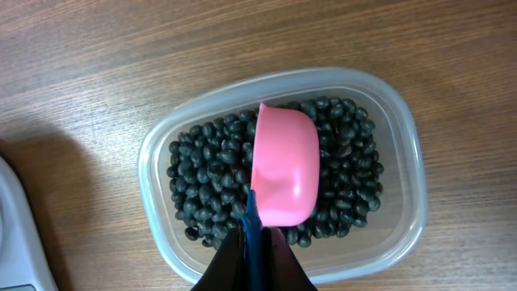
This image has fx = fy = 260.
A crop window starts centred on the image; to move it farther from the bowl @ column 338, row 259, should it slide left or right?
left
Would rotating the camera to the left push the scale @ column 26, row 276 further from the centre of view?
no
